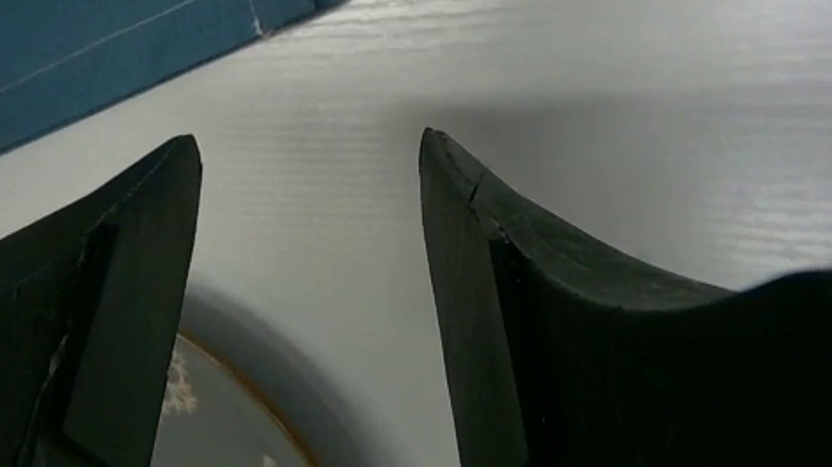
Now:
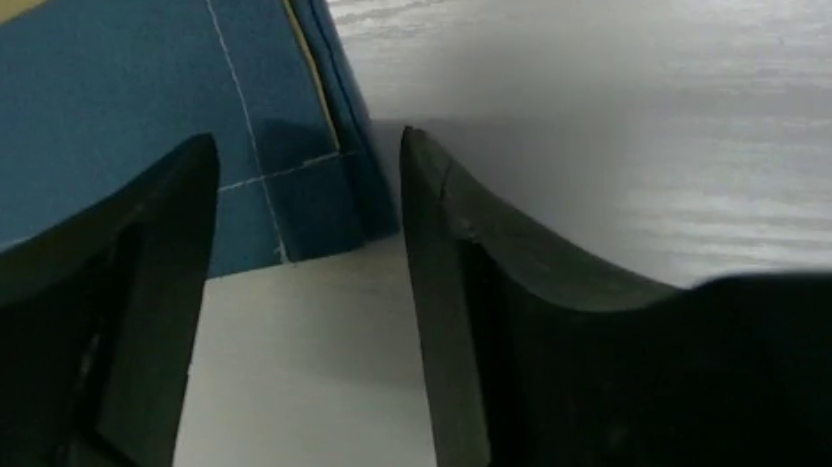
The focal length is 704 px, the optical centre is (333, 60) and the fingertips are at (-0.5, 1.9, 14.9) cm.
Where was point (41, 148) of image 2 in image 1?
out of view
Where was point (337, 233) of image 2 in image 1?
[296, 3]
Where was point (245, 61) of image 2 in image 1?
out of view
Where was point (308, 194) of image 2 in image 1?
out of view
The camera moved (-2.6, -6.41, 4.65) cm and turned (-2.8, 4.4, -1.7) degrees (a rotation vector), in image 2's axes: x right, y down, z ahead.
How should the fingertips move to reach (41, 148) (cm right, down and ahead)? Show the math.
Same point in image 1: out of view, so can't triangulate
Depth ≈ 18.1 cm
Right of the camera = (x - centre x) * depth / focal length = (41 - 333) * 18.1 / 704 = -7.5 cm
Down from the camera = (y - centre y) * depth / focal length = (148 - 60) * 18.1 / 704 = 2.3 cm
From the fingertips = (right, down, depth) - fingertips = (-7.5, 2.3, 18.1) - (-0.5, 1.9, 14.9) = (-7.0, 0.4, 3.2) cm
Would the fingertips close on that exact spot? no
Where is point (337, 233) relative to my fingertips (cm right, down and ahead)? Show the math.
Same point in image 1: (296, 3)
Lens distortion: small
Corrected for the turn = (296, 3) rotated by (2.8, -4.4, 1.7) degrees = (243, -34)
Parallax in y = -34 - 233 = -267 px
Pixels from centre = -34 - 60 = -94 px
Depth = (focal length * move down - pixels from centre * move ahead) / parallax = (704 * (-6.41) - (-94) * 4.65) / (-267) = (-4512.64 - (-437.1)) / (-267) = -4075.54 / (-267) = 15.3 cm
Right of the camera = (x - centre x) * depth / focal length = (337 - 333) * 15.3 / 704 = 0.1 cm
Down from the camera = (y - centre y) * depth / focal length = (233 - 60) * 15.3 / 704 = 3.8 cm
From the fingertips = (right, down, depth) - fingertips = (0.1, 3.8, 15.3) - (-0.5, 1.9, 14.9) = (0.6, 1.9, 0.4) cm
Would the fingertips close on that exact spot? maybe
